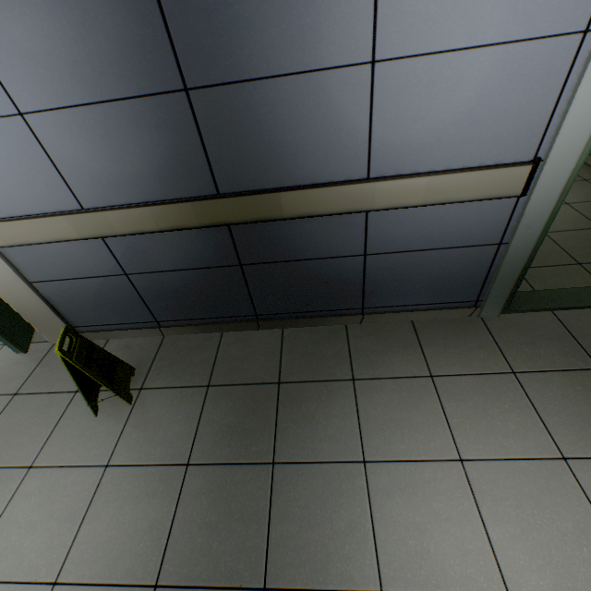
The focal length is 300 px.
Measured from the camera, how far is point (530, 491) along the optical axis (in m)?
1.42

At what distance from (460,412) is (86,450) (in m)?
2.29

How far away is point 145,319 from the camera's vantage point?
7.75ft

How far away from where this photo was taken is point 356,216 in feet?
5.61

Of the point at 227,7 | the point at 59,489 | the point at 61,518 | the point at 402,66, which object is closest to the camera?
the point at 227,7

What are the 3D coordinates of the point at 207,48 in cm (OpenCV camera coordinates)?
(-36, -101, 121)

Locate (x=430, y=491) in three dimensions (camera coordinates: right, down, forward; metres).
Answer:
(0.67, 0.98, 1.47)

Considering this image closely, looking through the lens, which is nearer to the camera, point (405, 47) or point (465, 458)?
point (405, 47)

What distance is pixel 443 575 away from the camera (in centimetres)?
125

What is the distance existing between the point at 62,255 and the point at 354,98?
2006 mm

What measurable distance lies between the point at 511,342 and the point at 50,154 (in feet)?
9.77

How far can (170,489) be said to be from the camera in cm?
162

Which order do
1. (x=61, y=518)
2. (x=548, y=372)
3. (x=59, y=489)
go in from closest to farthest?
1. (x=61, y=518)
2. (x=59, y=489)
3. (x=548, y=372)

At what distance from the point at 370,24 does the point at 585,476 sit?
7.41ft

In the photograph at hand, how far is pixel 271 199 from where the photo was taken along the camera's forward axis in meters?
1.59

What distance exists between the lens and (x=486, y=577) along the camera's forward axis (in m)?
1.23

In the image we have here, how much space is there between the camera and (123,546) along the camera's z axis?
1460 mm

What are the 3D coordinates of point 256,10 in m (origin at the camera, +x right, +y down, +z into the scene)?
(-0.15, -1.09, 1.13)

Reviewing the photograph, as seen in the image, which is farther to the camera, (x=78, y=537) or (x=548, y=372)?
(x=548, y=372)

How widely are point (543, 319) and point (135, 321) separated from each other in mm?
3094

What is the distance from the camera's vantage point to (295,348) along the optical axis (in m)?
2.21

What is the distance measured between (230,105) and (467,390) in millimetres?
2044

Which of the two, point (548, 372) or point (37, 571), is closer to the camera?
point (37, 571)
